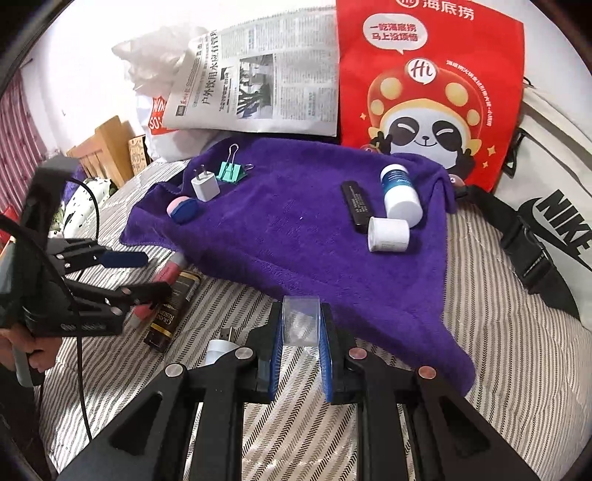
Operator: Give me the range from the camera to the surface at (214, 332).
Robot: approx. 158 mm
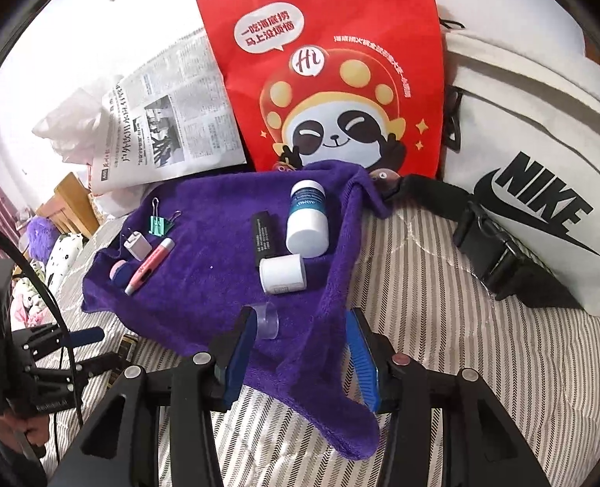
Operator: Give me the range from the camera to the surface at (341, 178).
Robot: approx. 229 mm
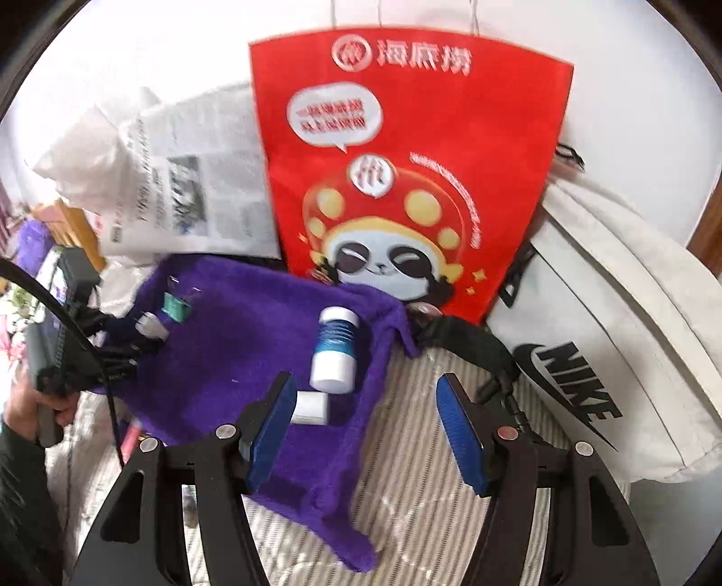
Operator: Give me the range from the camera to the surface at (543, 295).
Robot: approx. 194 mm
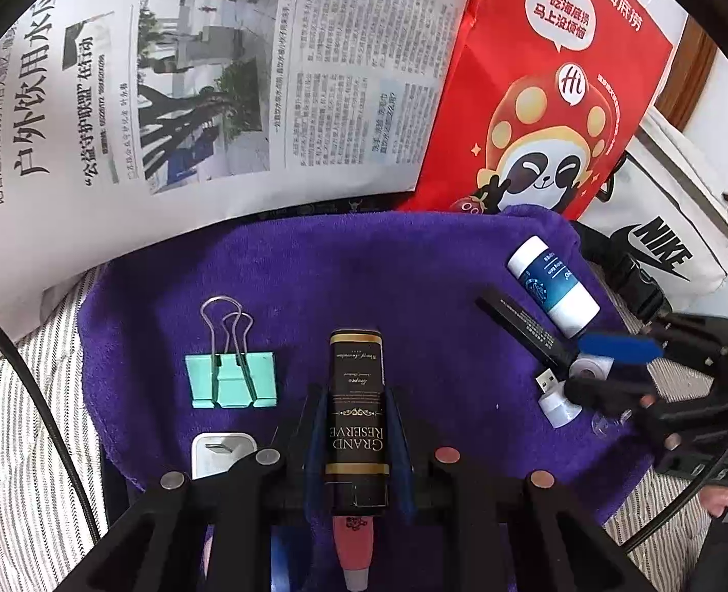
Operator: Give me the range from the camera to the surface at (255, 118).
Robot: approx. 120 mm
